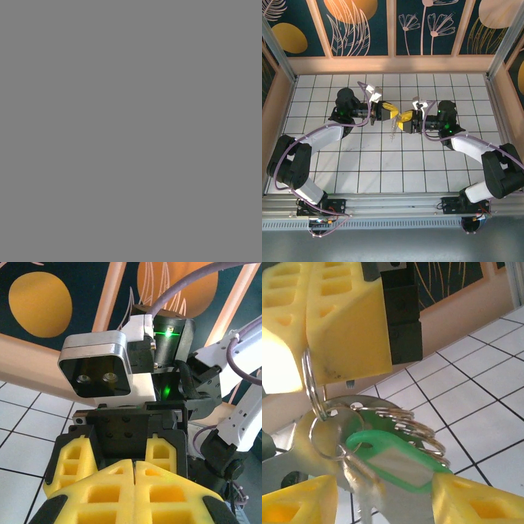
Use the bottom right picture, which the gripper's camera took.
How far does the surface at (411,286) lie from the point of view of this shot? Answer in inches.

5.3

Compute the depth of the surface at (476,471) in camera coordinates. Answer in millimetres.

342

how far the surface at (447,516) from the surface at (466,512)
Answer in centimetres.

1.4

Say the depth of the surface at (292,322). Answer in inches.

2.7

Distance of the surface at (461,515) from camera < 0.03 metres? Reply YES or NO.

NO

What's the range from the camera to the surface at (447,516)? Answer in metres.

0.075

